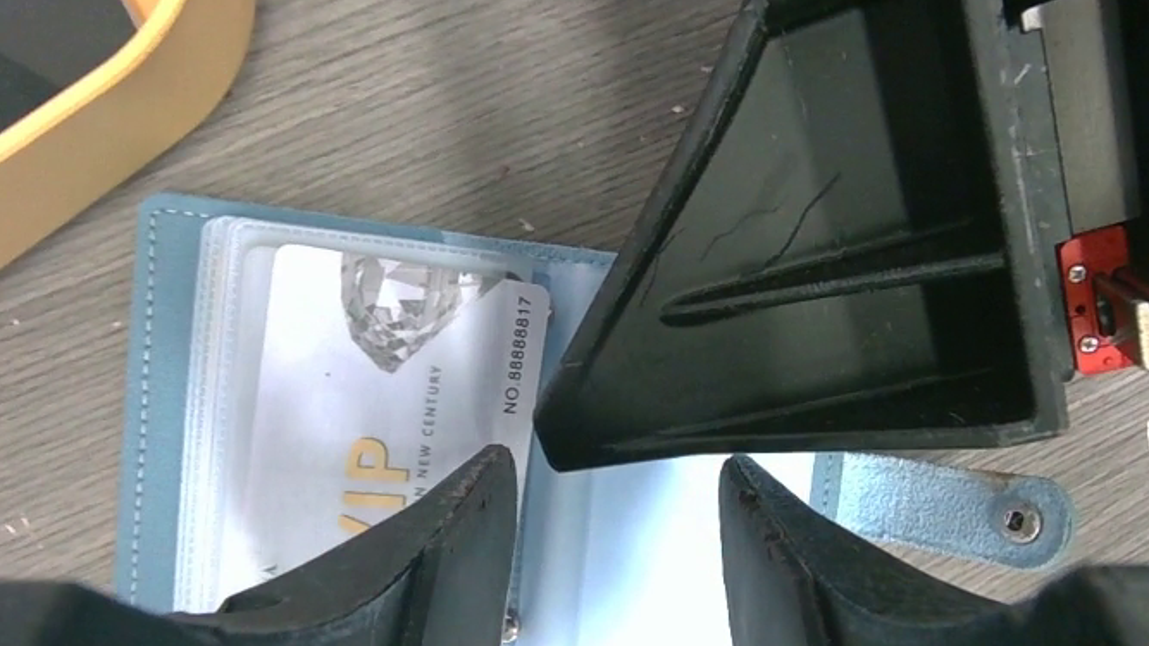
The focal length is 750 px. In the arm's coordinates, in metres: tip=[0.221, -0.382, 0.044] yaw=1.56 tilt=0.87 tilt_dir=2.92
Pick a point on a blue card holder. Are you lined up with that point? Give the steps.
Blue card holder: at (619, 608)
Going straight down, the gripper lands at: (587, 454)
Gap right in the image ≈ 0.005 m
Gap up in the image ≈ -0.035 m
Image right, in the arm's axes = (cos(yaw), sin(yaw)) = (cos(1.56), sin(1.56)) = (0.011, 1.000)
Image up, in the arm's axes = (-sin(yaw), cos(yaw)) = (-1.000, 0.011)
Move = gap right · image right + gap up · image up = 0.005 · (0.011, 1.000) + (-0.035) · (-1.000, 0.011) = (0.035, 0.005) m
Goal = tip + move = (0.221, -0.382) + (0.035, 0.005) = (0.256, -0.377) m
Length of the move = √(0.035² + 0.005²) = 0.035 m
Lined up (within 0.02 m)? 0.035 ≥ 0.02, so no
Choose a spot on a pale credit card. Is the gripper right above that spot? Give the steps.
Pale credit card: at (400, 341)
Going straight down, the gripper lands at: (587, 454)
Gap right in the image ≈ -0.042 m
Gap up in the image ≈ 0.026 m
Image right, in the arm's axes = (cos(yaw), sin(yaw)) = (cos(1.56), sin(1.56)) = (0.011, 1.000)
Image up, in the arm's axes = (-sin(yaw), cos(yaw)) = (-1.000, 0.011)
Move = gap right · image right + gap up · image up = -0.042 · (0.011, 1.000) + 0.026 · (-1.000, 0.011) = (-0.026, -0.042) m
Goal = tip + move = (0.221, -0.382) + (-0.026, -0.042) = (0.195, -0.424) m
Length of the move = √((-0.026)² + (-0.042)²) = 0.049 m
Lined up (within 0.02 m)? 0.049 ≥ 0.02, so no
